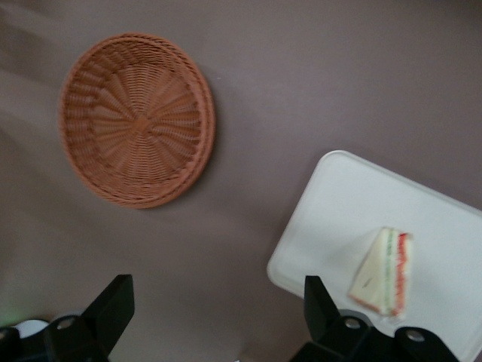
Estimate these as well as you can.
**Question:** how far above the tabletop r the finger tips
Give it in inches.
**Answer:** The tips are 14.5 in up.

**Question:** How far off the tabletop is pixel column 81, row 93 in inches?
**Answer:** Its height is 1.3 in.

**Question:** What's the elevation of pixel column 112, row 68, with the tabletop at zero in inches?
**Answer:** It's 0.9 in up.

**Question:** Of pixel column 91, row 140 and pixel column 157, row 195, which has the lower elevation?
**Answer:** It's pixel column 91, row 140.

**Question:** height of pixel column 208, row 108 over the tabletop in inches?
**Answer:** It's 2.3 in up.

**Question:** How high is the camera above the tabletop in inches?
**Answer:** The camera is at 20.5 in.

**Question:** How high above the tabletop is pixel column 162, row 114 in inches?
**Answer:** Its height is 0.6 in.

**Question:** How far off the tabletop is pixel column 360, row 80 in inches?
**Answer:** It's 0.0 in up.

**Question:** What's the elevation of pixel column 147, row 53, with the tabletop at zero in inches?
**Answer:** It's 1.4 in up.

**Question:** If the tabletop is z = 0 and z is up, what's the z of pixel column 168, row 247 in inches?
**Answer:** It's 0.0 in up.

